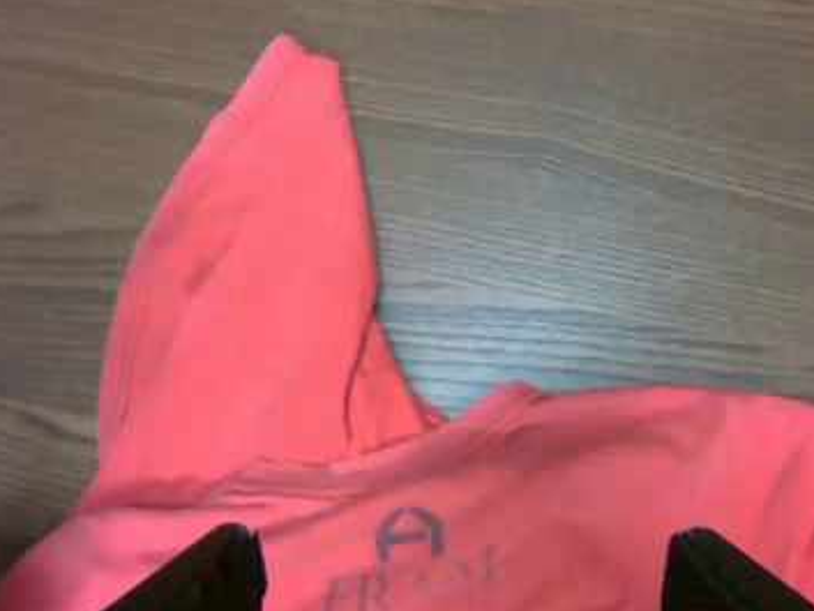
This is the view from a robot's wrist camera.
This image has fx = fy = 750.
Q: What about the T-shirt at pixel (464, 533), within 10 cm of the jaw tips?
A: No
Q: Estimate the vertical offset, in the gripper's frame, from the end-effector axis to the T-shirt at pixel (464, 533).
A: 21.8 cm down
